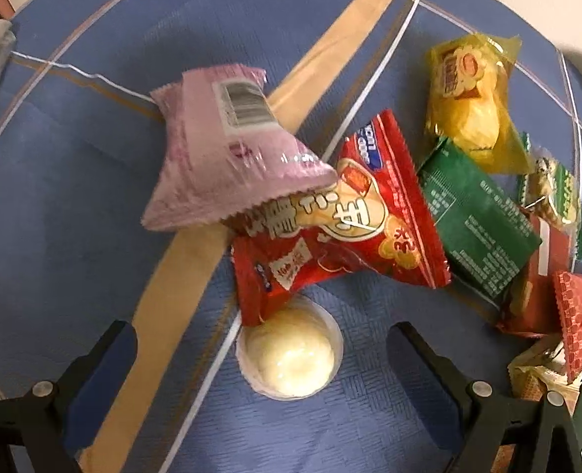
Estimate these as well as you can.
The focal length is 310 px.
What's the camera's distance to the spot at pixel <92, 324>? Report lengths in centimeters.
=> roughly 12.2 cm
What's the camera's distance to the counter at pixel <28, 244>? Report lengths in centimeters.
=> roughly 12.7 cm
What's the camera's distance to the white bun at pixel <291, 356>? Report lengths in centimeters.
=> roughly 10.0 cm
